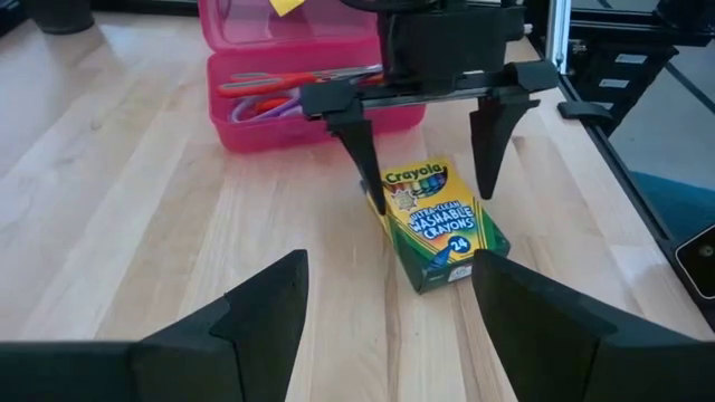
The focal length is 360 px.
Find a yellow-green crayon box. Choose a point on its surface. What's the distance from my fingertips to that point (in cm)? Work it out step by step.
Where the fingertips would meet: pixel (393, 267), depth ≈ 11.0 cm
Yellow-green crayon box: pixel (438, 223), depth ≈ 26.9 cm
Ahead = object depth - fingertip depth = 26.9 - 11.0 = 15.9 cm
Right of the fingertips ≈ 4.8 cm
Down from the fingertips ≈ -0.5 cm
Straight-line distance = √(ahead² + right² + down²) = √(15.9² + 4.8² + (-0.5)²) = 16.6 cm
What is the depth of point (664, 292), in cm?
26.8
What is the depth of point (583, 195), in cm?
33.0
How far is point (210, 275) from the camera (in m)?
0.260
